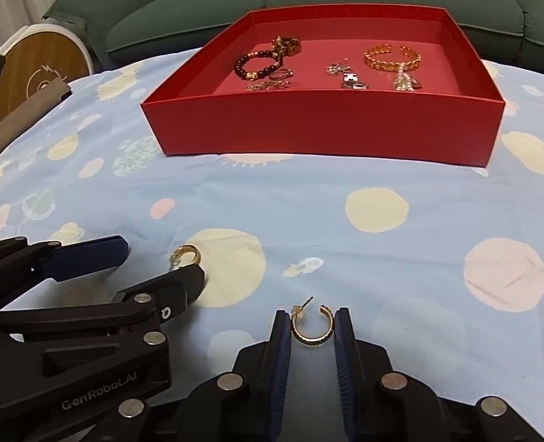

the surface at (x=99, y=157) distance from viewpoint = 28.7 centimeters
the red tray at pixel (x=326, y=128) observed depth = 19.2 centimeters
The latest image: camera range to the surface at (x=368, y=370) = 8.3 centimeters
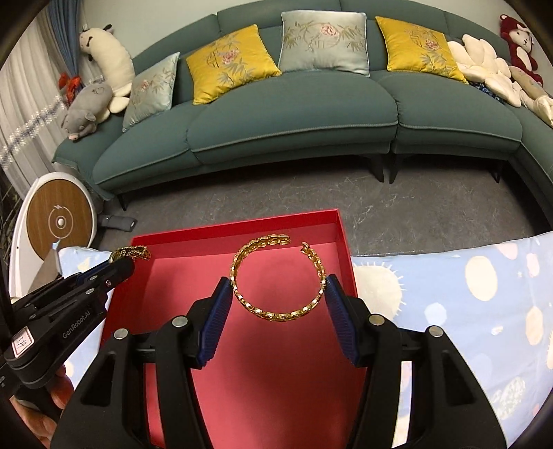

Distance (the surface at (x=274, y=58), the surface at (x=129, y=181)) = 89.6 centimeters
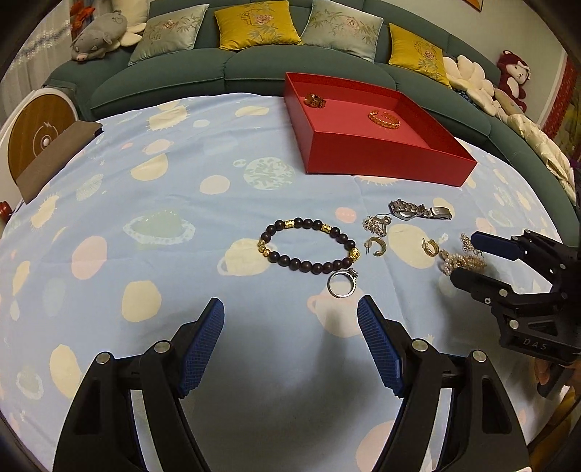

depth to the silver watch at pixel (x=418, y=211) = 20.7 centimeters
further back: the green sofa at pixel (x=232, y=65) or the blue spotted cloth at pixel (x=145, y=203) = the green sofa
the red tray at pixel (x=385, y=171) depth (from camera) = 22.4 centimeters
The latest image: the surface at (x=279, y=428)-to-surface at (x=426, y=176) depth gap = 13.6 centimeters
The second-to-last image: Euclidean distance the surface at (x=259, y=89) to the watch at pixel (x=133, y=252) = 75.9 centimeters
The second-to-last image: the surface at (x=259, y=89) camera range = 69.1 centimeters
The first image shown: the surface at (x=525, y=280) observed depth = 12.4 centimeters
